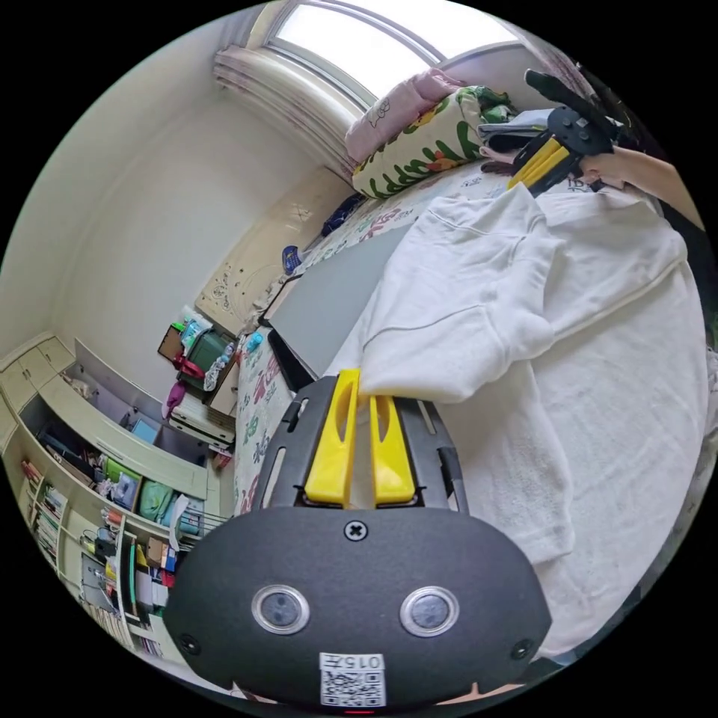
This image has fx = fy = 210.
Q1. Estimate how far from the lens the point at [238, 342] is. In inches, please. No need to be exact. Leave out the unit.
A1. 102

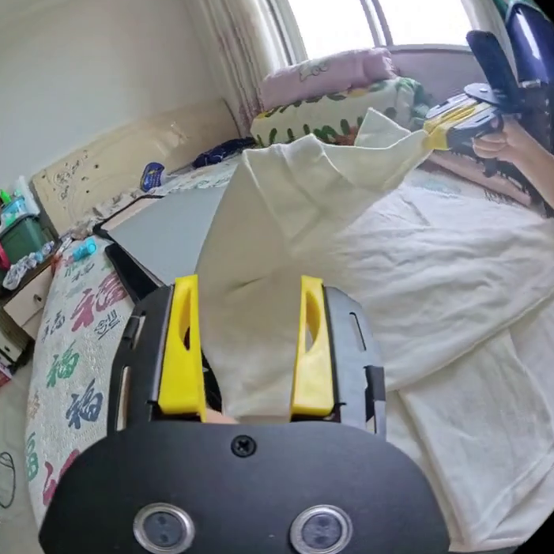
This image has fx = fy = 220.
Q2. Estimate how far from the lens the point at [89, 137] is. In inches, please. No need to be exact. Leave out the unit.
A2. 67

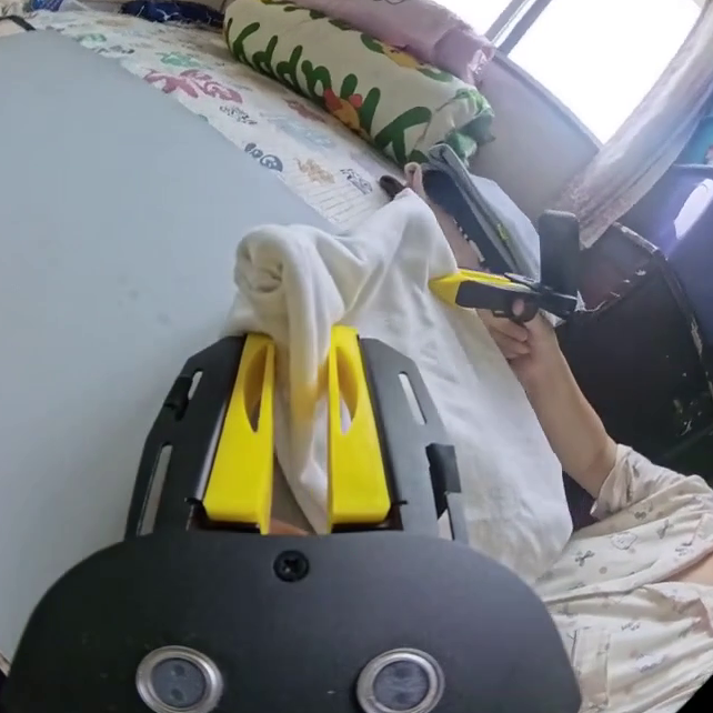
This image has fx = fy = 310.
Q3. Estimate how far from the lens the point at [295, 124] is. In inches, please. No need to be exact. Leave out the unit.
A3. 32

